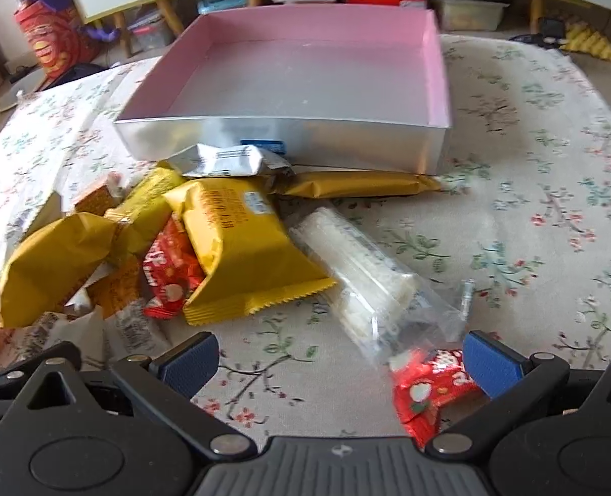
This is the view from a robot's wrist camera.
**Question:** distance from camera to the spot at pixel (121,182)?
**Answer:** Estimated at 29.0 cm.

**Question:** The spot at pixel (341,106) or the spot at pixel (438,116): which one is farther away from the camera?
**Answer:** The spot at pixel (341,106) is deeper.

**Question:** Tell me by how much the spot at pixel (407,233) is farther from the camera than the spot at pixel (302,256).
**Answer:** The gap is 4.4 cm.

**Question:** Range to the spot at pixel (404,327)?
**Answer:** Close to 17.5 cm.

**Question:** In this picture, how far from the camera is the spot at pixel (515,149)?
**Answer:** 25.7 cm, roughly.

